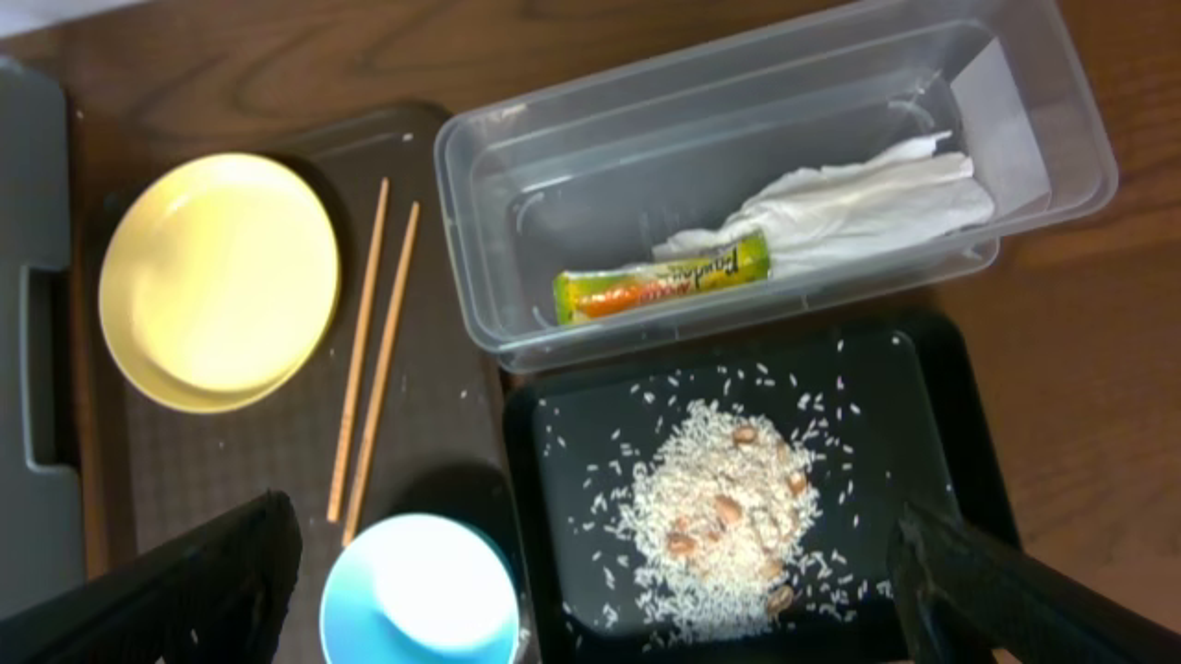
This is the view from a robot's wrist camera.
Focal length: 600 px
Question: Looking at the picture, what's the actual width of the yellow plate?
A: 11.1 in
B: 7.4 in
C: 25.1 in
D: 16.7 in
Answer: B

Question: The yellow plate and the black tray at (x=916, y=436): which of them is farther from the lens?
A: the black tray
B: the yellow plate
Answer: B

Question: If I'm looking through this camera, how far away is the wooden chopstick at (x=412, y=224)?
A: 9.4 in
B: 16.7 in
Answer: B

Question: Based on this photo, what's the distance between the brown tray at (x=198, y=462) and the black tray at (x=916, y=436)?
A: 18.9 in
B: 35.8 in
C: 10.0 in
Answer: A

